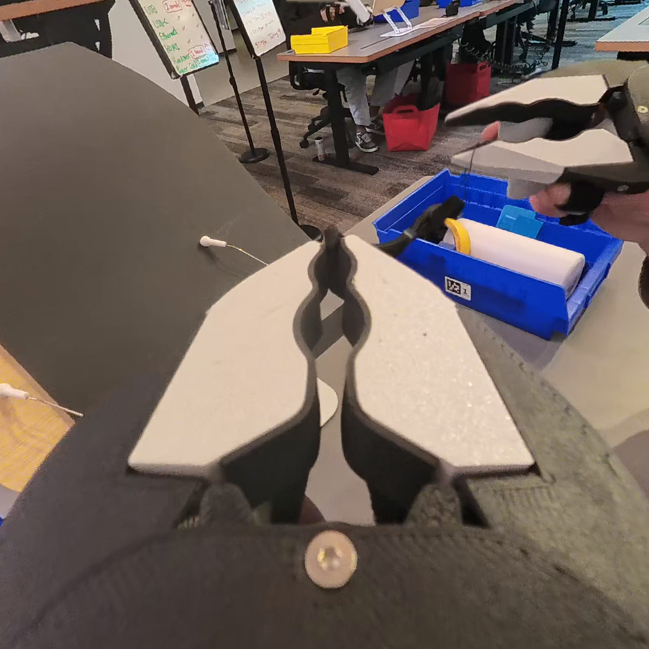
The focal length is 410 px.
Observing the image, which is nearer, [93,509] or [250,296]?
[93,509]

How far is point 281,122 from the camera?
3.678 m

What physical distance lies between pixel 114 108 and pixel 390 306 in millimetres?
482

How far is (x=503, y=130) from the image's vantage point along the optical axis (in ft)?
0.885

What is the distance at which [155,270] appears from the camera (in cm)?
38.4

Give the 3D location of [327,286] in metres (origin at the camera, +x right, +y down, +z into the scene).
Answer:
(0.001, -0.012, 0.122)

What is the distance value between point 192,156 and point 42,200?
0.151 metres

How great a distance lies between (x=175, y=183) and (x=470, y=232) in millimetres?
420

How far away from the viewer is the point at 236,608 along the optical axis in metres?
0.050

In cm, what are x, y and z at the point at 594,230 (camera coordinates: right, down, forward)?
(39.6, -14.1, 57.9)

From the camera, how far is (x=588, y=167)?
9.01 inches

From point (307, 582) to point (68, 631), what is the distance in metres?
0.025

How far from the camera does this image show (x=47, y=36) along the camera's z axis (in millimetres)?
1161

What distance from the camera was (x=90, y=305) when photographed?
1.153 feet

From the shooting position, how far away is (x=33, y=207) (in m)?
0.359

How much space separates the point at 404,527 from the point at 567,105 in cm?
29.1

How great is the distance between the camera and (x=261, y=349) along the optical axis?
8.5 centimetres

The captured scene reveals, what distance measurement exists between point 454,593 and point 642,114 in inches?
11.76

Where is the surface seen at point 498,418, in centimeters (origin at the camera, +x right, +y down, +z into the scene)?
(3.0, 1.5, 7.2)
